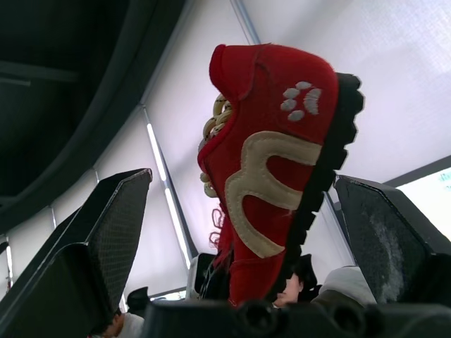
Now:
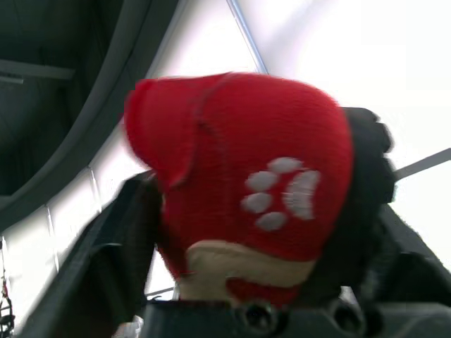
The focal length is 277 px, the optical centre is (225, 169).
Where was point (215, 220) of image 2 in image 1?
moved
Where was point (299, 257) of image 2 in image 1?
moved
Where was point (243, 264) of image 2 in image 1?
moved
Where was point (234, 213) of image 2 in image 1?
moved
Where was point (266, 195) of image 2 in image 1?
moved
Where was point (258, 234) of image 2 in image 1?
moved
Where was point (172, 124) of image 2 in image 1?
moved
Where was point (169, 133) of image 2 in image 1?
moved
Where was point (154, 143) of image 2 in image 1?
moved
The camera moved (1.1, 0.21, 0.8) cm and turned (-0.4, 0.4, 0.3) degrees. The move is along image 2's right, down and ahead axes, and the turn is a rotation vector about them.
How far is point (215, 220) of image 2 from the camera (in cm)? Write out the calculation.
Match in image 1: it moved, so can't triangulate
Depth by eye ~ 7.8 cm
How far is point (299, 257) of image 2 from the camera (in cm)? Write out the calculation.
Match in image 1: it moved, so can't triangulate
Depth by eye ~ 8.0 cm
